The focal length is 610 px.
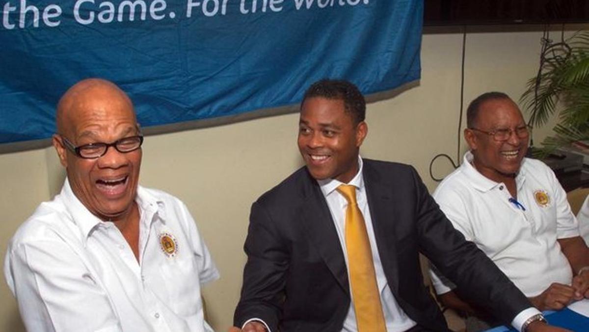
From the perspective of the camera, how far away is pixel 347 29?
2688 millimetres

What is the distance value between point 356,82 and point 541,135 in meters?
1.61

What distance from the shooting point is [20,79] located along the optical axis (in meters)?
2.00

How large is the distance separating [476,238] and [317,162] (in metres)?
0.72

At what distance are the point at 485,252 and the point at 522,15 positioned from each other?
160 centimetres

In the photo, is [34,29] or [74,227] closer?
[74,227]

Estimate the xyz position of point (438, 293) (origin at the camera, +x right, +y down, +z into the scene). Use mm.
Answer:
(552, 490, 2336)

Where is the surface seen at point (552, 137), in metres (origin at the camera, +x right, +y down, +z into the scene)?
(1.59, -0.18, 3.74)

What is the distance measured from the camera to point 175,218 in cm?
187

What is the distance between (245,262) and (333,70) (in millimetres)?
977

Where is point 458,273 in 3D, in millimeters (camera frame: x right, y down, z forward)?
(553, 363, 2055)

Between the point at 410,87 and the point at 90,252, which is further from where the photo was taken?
the point at 410,87

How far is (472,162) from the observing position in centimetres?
246

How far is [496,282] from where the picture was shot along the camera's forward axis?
195cm

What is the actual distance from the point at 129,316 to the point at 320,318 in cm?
68

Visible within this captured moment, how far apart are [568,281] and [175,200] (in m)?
1.50

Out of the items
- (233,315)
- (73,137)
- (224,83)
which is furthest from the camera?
(233,315)

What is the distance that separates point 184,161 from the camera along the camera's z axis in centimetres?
254

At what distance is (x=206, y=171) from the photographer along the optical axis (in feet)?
8.60

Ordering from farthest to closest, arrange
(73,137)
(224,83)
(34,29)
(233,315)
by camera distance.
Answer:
1. (233,315)
2. (224,83)
3. (34,29)
4. (73,137)

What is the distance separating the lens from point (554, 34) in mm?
3623

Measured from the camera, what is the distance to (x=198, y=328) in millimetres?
1776

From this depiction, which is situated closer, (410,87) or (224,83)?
(224,83)
